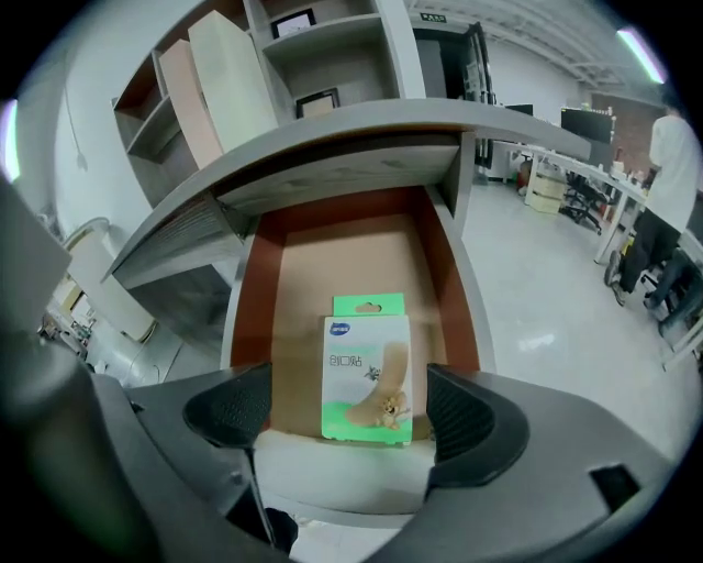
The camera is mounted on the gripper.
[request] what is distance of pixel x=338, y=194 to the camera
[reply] 15 cm
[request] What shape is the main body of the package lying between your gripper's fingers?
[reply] It is a flat, upright rectangle.
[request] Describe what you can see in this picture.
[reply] A gripper with black fingertips is over an open desk drawer holding a white and green package with a bandage pictured on it, in an office with shelves, desks and a person standing at the right.
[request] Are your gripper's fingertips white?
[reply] No, they're black.
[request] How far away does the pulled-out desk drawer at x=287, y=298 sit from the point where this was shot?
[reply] 18 cm
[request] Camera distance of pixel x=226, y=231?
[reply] 14 cm
